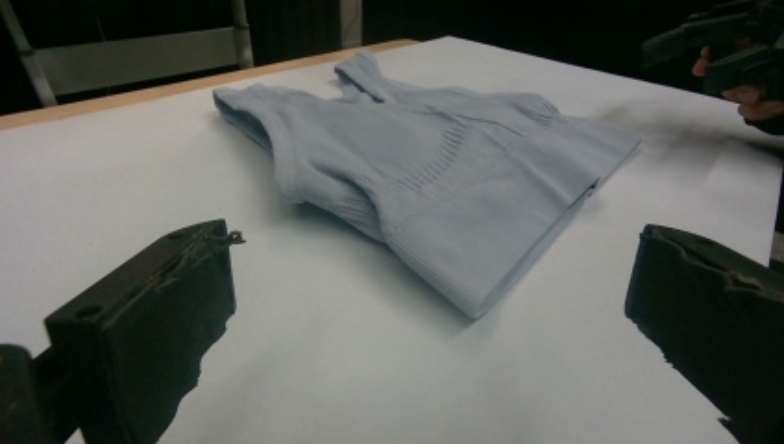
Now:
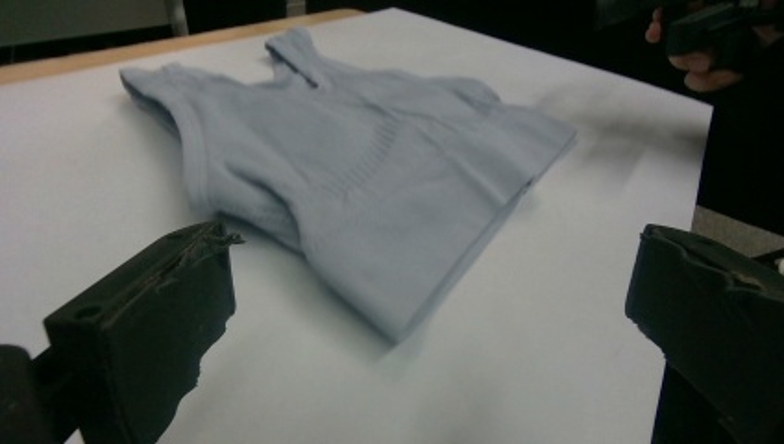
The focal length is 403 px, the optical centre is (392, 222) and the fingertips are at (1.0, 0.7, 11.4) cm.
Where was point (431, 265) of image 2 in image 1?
[502, 254]
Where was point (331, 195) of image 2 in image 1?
[406, 188]
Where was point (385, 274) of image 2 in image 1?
[460, 257]
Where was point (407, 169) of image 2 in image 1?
[475, 168]
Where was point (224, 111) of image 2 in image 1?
[307, 119]
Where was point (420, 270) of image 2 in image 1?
[492, 258]
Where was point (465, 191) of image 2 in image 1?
[531, 190]
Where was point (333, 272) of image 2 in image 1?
[411, 254]
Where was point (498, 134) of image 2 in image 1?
[560, 141]
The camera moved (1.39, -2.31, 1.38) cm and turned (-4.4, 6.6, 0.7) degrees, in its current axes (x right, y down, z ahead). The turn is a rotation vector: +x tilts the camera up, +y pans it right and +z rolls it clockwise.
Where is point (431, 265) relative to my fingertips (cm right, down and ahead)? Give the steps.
In image 1: (502, 254)
Lens distortion: small
Corrected for the turn = (502, 254) rotated by (4.4, -6.6, -0.7) degrees = (453, 222)
Disparity in y = 222 − 265 = -43 px
Pixels from centre = 222 − 222 = 0 px
Depth = (focal length × move down − pixels from centre × move ahead) ÷ disparity = (403 × (-2.31) − 0 × 1.38) ÷ (-43) = (-930.93 − 0) ÷ (-43) = -930.93 ÷ (-43) = 21.6 cm
Right of the camera = (x − centre x) × depth ÷ focal length = (431 − 392) × 21.6 ÷ 403 = 2.1 cm
Down from the camera = (y − centre y) × depth ÷ focal length = (265 − 222) × 21.6 ÷ 403 = 2.3 cm
From the fingertips = (right, down, depth) − fingertips = (2.1, 2.3, 21.6) − (1.0, 0.7, 11.4) = (1.1, 1.6, 10.2) cm
If I closed now, would that point be between the fingertips? no
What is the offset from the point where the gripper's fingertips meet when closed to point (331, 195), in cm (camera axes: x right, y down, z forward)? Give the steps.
In image 1: (406, 188)
Lens distortion: small
Corrected for the turn = (406, 188) rotated by (4.4, -6.6, -0.7) degrees = (359, 157)
Disparity in y = 157 − 195 = -38 px
Pixels from centre = 157 − 222 = -65 px
Depth = (focal length × move down − pixels from centre × move ahead) ÷ disparity = (403 × (-2.31) − (-65) × 1.38) ÷ (-38) = (-930.93 − (-89.7)) ÷ (-38) = -841.23 ÷ (-38) = 22.1 cm
Right of the camera = (x − centre x) × depth ÷ focal length = (331 − 392) × 22.1 ÷ 403 = -3.3 cm
Down from the camera = (y − centre y) × depth ÷ focal length = (195 − 222) × 22.1 ÷ 403 = -1.5 cm
From the fingertips = (right, down, depth) − fingertips = (-3.3, -1.5, 22.1) − (1.0, 0.7, 11.4) = (-4.3, -2.2, 10.7) cm
If I closed now, would that point be between the fingertips? no
